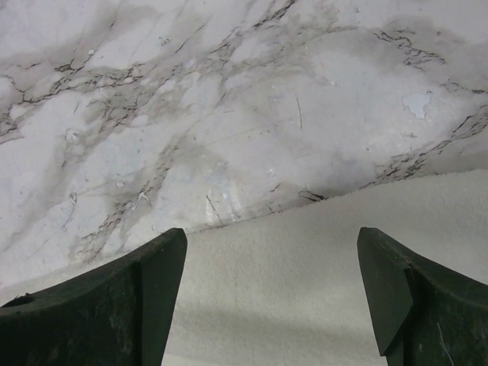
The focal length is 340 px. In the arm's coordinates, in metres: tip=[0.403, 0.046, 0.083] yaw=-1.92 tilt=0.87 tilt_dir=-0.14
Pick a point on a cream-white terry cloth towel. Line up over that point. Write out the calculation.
Cream-white terry cloth towel: at (272, 322)
Going straight down, the gripper lands at: (301, 218)
Error right in the picture ≈ -0.019 m
Error up in the picture ≈ -0.070 m
Picture right, in the arm's axes = (cos(yaw), sin(yaw)) = (cos(-1.92), sin(-1.92)) = (-0.342, -0.940)
Picture up, in the arm's axes = (-sin(yaw), cos(yaw)) = (0.940, -0.342)
Move = error right × picture right + error up × picture up = -0.019 × (-0.342, -0.940) + (-0.070) × (0.940, -0.342) = (-0.059, 0.042) m
Target = tip + move = (0.403, 0.046) + (-0.059, 0.042) = (0.344, 0.088) m
Distance to move = √((-0.059)² + 0.042²) = 0.072 m
Lined up to begin with (within 0.02 m)? 0.072 ≥ 0.02, so no
